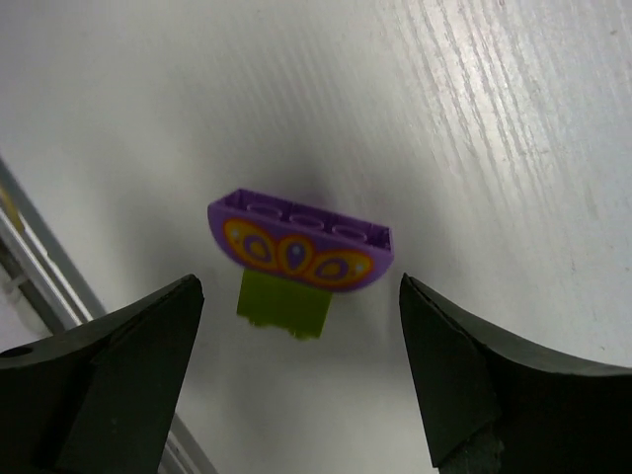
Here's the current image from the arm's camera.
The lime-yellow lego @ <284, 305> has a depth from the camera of 13 cm.
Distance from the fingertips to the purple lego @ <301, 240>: 3 cm.
